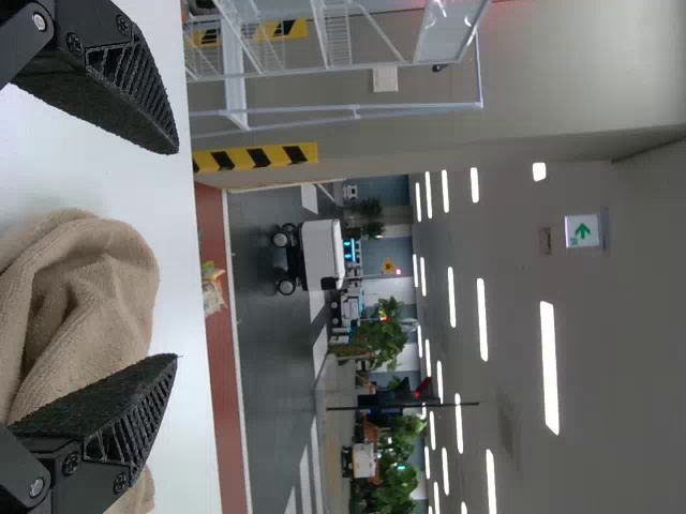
depth at the point at x=675, y=162 (feet) = 7.4
depth reading for the point at x=595, y=148 (feet) = 7.7
the point at x=493, y=321 or the point at x=468, y=131 farther away = point at x=493, y=321
nearer to lens (the point at x=189, y=155 / the point at x=377, y=243) = point at x=189, y=155
the point at x=630, y=202 camera range (feet) = 8.7
